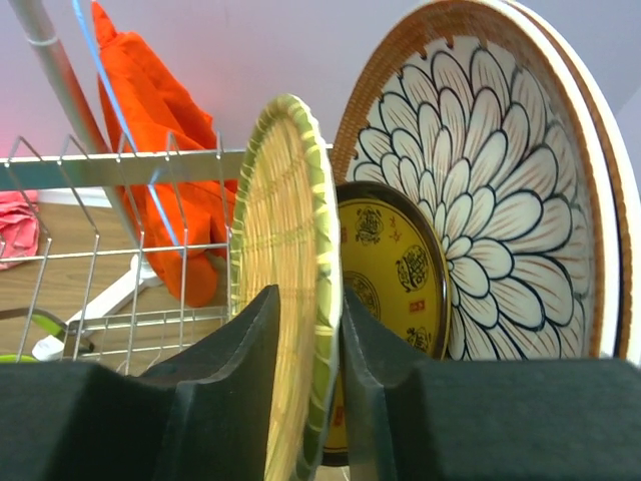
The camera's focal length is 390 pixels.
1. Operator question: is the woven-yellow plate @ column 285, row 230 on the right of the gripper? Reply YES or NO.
NO
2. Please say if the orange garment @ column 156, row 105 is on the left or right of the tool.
left
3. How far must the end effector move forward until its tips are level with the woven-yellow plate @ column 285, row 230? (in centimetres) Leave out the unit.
4.5
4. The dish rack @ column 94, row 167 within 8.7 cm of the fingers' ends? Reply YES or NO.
NO
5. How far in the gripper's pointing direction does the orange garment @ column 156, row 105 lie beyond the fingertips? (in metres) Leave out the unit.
0.271
